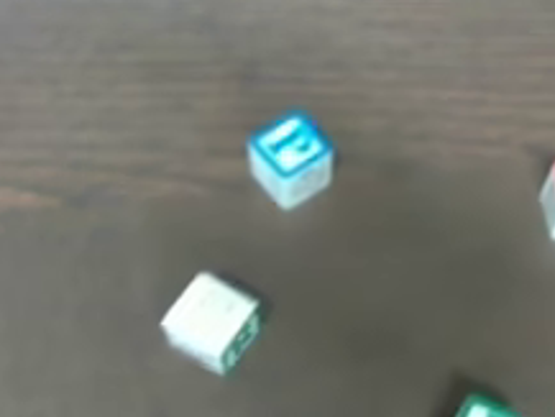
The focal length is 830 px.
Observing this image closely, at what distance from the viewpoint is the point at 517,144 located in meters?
0.449

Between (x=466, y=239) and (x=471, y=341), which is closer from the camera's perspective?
(x=471, y=341)

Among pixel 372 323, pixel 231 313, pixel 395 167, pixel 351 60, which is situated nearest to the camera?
pixel 231 313

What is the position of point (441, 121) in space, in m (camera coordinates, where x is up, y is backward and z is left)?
(0.048, -0.458, -0.091)

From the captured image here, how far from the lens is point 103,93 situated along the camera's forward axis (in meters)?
0.470

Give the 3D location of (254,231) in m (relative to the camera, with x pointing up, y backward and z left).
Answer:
(-0.012, -0.427, 0.010)

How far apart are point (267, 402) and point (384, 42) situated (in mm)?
221

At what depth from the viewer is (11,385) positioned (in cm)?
39.3

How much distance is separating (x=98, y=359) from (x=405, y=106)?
0.207 m

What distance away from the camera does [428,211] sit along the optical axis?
0.430m

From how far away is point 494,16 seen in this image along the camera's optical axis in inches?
19.46

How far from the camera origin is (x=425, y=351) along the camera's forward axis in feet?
1.289

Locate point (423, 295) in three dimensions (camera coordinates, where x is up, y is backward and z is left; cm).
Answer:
(-4.3, -40.7, -7.2)

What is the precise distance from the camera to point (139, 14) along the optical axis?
496 mm

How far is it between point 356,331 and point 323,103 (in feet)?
0.438

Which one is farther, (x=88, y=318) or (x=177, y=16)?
(x=177, y=16)

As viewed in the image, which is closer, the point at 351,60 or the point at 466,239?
the point at 466,239

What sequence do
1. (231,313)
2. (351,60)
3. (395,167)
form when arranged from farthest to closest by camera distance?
(351,60) → (395,167) → (231,313)

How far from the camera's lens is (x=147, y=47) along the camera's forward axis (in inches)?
19.05

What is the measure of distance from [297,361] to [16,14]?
250 millimetres

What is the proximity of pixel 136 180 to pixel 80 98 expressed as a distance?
0.059m

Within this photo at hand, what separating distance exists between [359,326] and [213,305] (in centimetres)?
7.2

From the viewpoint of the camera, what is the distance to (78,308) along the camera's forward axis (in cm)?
41.0
